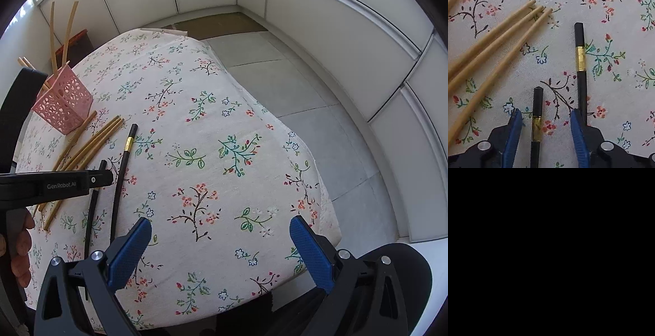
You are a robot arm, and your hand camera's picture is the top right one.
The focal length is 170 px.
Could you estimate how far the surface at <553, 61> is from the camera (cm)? 13.3 centimetres
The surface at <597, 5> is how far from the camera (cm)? 14.3 centimetres
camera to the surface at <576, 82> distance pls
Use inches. 5.4 inches
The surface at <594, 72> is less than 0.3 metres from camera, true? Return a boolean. true
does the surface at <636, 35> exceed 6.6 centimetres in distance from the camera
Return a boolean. true
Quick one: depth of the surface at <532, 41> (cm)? 13.1 centimetres
